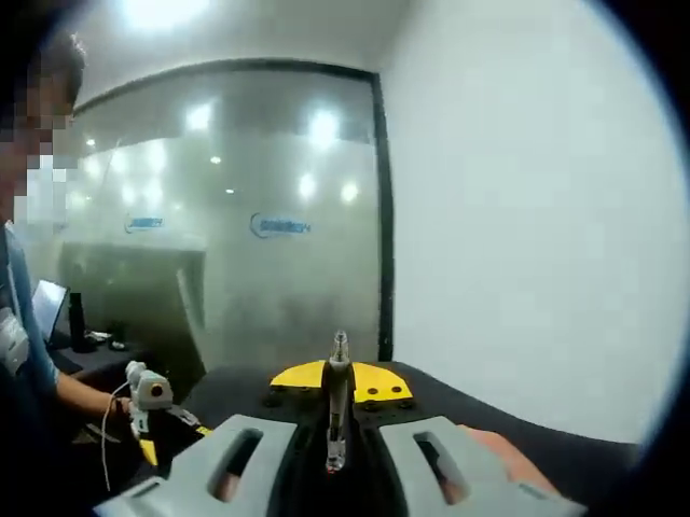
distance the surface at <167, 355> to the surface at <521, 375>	118.1 cm.
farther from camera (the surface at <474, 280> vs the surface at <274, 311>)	The surface at <274, 311>.
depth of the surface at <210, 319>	76.2 cm.
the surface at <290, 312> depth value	84.0 cm.
